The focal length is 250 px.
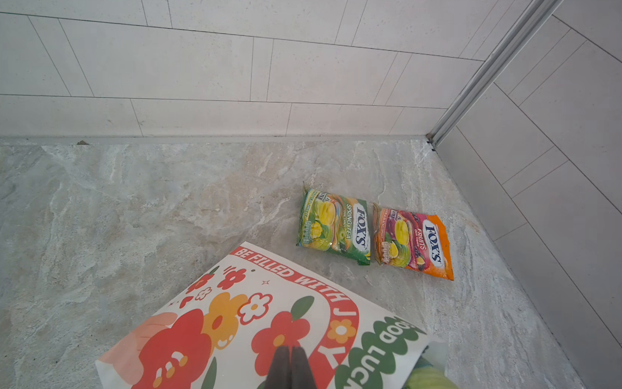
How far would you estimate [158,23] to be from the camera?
405mm

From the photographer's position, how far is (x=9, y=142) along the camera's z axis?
42.7 cm

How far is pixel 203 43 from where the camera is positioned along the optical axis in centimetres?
44.6

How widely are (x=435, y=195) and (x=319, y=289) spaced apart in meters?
0.530

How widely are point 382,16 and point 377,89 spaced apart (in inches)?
5.86

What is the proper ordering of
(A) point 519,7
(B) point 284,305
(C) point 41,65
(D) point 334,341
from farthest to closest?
(A) point 519,7 > (C) point 41,65 > (B) point 284,305 > (D) point 334,341

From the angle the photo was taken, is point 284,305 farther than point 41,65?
No

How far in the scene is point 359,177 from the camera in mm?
611

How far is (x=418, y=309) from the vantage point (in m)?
0.458

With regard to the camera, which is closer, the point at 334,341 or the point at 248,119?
the point at 334,341

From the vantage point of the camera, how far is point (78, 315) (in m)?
0.310

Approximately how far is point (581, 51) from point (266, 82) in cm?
59.2

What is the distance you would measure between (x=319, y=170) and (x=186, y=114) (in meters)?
0.315

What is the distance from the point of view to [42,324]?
0.292 meters

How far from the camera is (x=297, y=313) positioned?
189 mm

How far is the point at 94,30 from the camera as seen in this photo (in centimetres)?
38.4

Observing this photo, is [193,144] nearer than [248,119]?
Yes

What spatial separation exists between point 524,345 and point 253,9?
0.736m

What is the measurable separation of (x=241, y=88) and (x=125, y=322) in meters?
0.446

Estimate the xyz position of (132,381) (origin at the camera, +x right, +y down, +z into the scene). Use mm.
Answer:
(-160, 156, 196)

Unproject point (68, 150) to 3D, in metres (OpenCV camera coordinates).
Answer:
(-0.475, -0.081, 0.449)

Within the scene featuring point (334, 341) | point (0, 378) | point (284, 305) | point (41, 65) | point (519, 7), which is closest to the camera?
point (334, 341)

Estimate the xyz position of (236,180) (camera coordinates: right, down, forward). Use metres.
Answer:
(-0.161, -0.027, 0.512)
